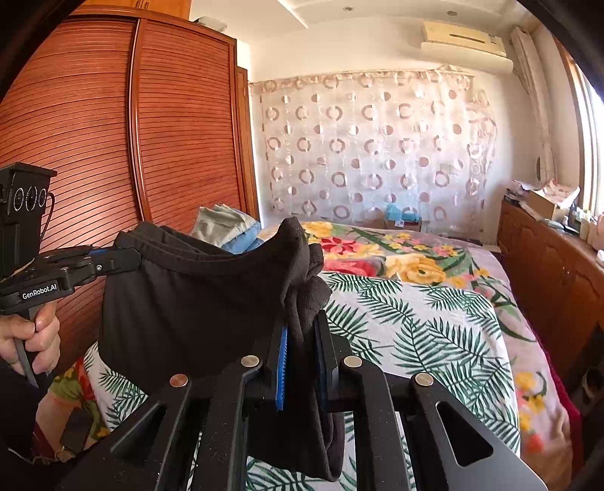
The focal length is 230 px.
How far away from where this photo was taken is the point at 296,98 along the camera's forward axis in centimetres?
187.2

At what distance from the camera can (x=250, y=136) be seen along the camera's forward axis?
211.4 centimetres

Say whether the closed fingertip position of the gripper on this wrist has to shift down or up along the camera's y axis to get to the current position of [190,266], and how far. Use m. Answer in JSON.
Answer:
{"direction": "up", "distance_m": 0.031}

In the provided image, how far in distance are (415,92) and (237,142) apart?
5.043ft

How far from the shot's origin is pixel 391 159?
1.83 m

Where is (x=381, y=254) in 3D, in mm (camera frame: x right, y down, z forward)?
(415, -17, 1196)

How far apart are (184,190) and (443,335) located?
3.800 feet

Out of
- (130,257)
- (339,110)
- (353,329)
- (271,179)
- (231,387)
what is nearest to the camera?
(231,387)

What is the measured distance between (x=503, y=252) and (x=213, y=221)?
2151 mm

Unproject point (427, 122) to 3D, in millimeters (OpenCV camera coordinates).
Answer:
(1057, -1141, 1538)

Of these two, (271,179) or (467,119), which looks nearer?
(467,119)

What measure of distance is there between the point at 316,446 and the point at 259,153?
2515 millimetres

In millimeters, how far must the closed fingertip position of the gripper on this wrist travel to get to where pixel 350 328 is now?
265

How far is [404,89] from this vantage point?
148.5 centimetres

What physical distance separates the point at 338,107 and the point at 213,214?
184.2 centimetres

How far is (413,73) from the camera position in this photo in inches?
54.24

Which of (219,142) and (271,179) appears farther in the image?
(271,179)

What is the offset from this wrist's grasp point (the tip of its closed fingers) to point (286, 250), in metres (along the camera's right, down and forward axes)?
(-0.010, -0.041, 0.015)

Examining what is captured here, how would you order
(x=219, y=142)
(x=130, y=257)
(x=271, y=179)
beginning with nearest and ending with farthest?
(x=130, y=257) → (x=219, y=142) → (x=271, y=179)

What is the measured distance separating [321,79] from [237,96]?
1.01 m

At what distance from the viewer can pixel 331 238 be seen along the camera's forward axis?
1403mm

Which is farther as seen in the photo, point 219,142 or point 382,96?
point 382,96

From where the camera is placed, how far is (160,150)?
2.742 feet

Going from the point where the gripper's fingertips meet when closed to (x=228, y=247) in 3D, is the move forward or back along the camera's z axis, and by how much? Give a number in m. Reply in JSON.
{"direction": "forward", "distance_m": 0.347}

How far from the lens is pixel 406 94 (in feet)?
4.92

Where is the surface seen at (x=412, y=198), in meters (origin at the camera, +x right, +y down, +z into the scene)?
(0.979, -0.525, 1.889)

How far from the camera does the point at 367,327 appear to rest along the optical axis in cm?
36.9
